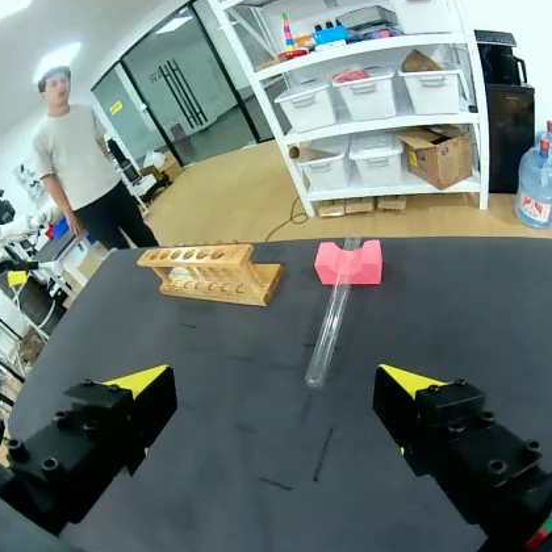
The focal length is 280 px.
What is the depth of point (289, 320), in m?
0.35
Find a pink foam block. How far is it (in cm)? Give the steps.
Location: (363, 262)
Edge pixels: (314, 262), (381, 262)
Span in pixels = 381 - 314 = 67 px
Real span ≈ 8.3 cm
Distance from the camera = focal length · real span / span in pixels = 280 · 8.3 / 67 = 34.7 cm
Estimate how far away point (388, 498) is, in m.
0.17
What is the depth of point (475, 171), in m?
1.28
